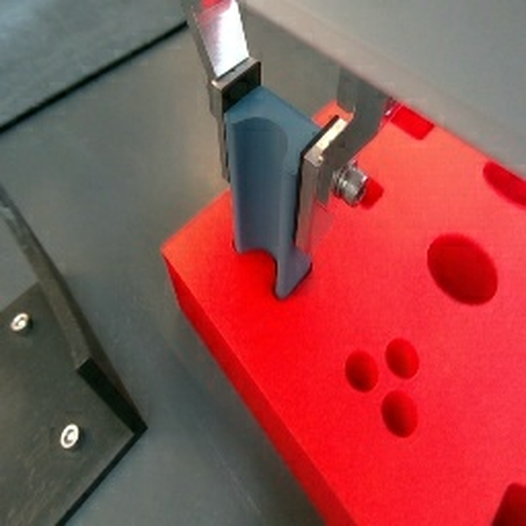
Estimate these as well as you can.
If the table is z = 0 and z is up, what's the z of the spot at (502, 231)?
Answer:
1.9 inches.
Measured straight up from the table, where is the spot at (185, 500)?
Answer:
0.0 inches.
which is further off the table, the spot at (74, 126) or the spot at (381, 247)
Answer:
The spot at (381, 247).
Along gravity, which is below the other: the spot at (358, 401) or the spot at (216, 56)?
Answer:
The spot at (358, 401).
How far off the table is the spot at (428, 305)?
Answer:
1.9 inches.
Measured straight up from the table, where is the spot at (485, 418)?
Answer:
1.9 inches.
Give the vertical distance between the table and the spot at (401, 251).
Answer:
1.9 inches.
